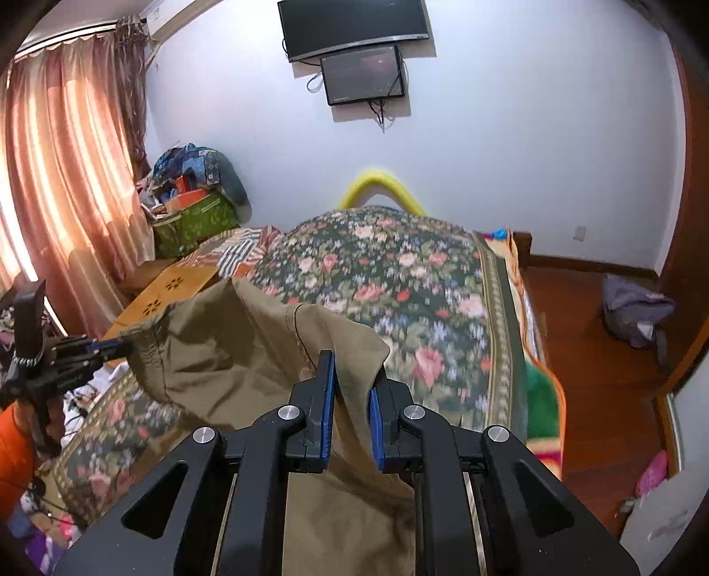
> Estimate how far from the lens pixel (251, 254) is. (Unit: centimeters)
About 106.4 centimeters.
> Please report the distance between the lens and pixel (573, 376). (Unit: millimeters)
Looks like 798 millimeters.
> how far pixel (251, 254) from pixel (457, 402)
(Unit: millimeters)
Somewhere around 960 millimeters.
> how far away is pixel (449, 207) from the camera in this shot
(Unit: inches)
About 55.2 inches.
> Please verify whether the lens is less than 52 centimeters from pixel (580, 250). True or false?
false
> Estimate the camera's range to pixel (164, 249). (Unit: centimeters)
Estimated at 157.1 centimeters.
